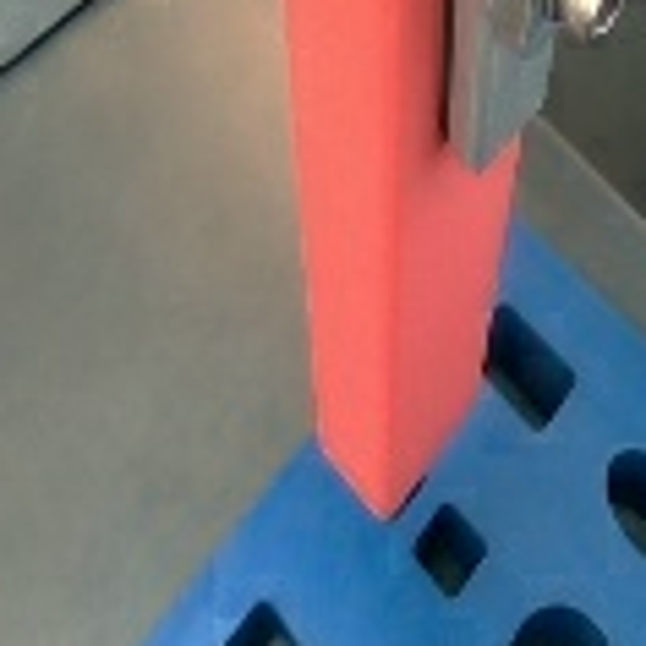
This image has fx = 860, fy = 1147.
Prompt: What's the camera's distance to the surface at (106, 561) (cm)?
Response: roughly 40.5 cm

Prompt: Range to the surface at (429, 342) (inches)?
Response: roughly 7.2 in

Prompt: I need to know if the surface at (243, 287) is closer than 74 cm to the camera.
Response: yes

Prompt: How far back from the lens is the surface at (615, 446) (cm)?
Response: roughly 35.5 cm

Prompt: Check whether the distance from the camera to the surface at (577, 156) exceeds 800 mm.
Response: no

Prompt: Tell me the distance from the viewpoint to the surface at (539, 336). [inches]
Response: roughly 14.8 in

